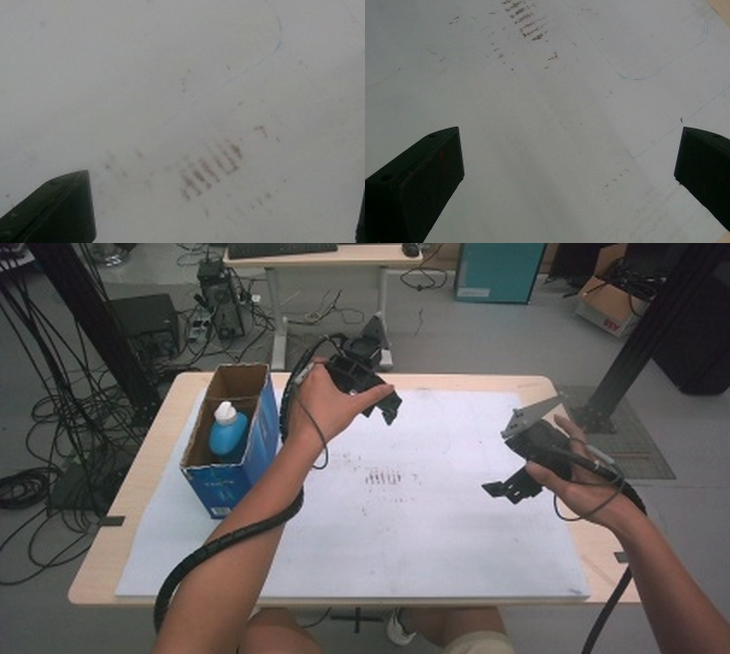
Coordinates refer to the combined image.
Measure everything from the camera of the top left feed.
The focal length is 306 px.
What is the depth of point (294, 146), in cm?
30.8
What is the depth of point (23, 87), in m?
0.292
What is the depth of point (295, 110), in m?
0.311
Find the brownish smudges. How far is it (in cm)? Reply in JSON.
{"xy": [209, 170], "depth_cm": 29.9}
